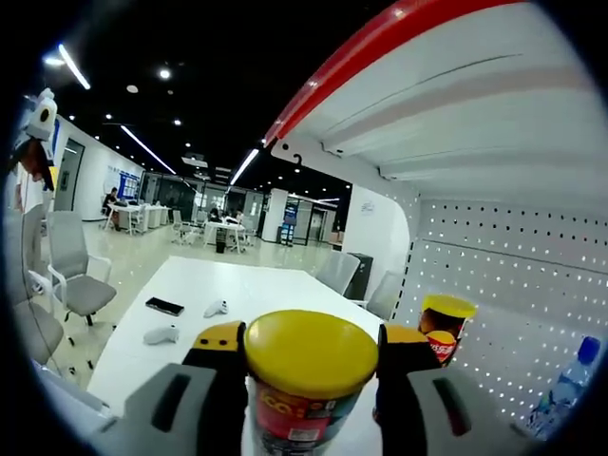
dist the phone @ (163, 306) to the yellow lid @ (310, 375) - 2.8ft
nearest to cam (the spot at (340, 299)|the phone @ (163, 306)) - the phone @ (163, 306)
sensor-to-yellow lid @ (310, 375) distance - 0.2ft
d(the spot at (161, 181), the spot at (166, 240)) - 8.3ft
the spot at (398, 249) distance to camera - 8.1ft
